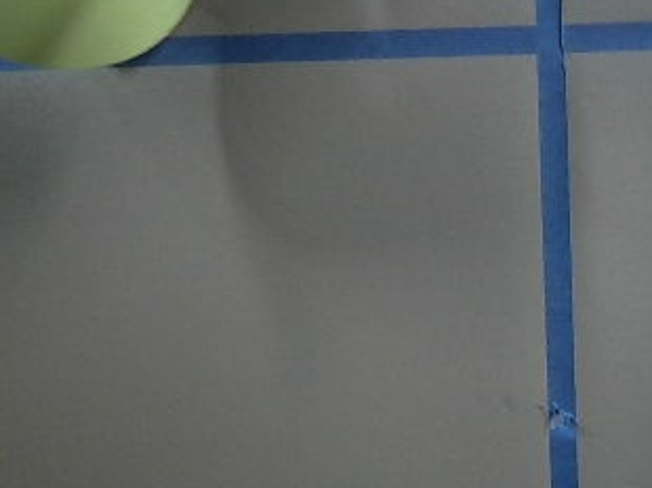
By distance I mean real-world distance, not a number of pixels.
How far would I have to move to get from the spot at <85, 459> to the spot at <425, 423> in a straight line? 4.7 in
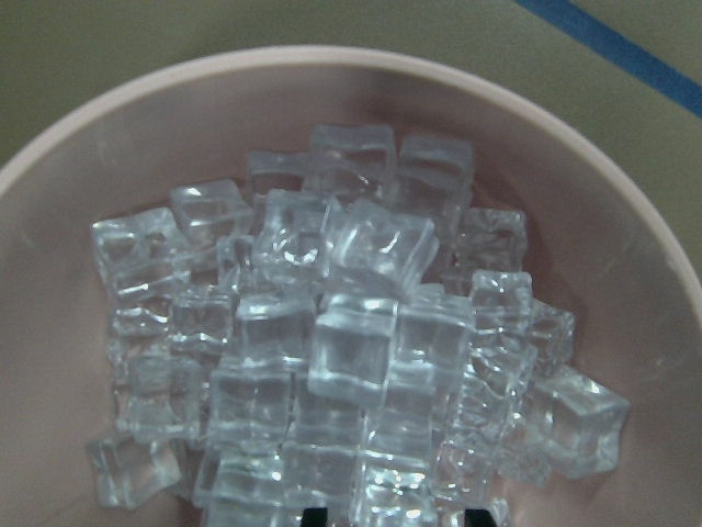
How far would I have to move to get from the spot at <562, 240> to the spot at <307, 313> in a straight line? 3.1 in
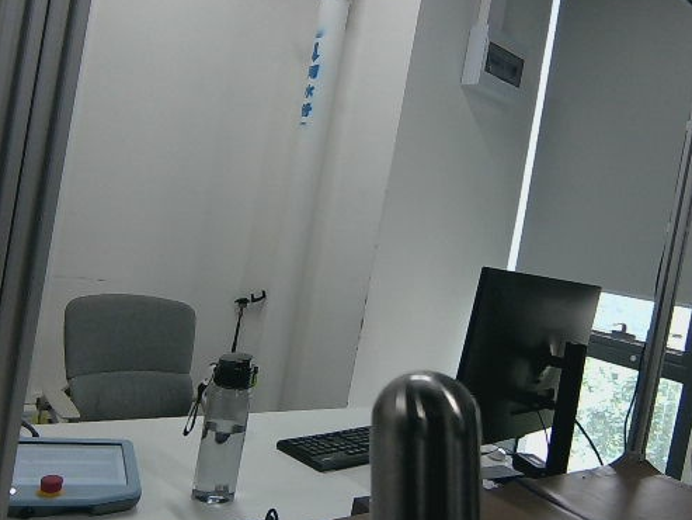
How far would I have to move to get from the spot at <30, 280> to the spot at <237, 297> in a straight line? 94.8 in
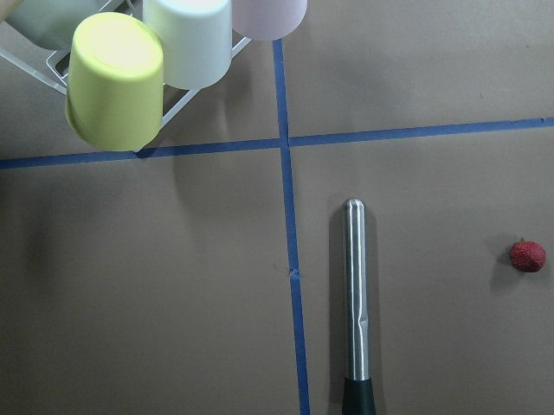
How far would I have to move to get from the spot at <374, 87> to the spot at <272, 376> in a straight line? 12.2 in
